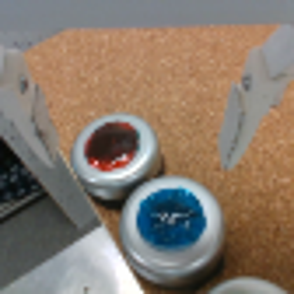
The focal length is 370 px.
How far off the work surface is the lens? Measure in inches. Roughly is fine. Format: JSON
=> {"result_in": 10}
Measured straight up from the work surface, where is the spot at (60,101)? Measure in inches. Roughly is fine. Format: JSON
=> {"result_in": 0}
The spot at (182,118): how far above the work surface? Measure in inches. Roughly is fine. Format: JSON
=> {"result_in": 0}
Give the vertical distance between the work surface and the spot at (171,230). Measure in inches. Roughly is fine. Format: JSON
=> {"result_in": 2}
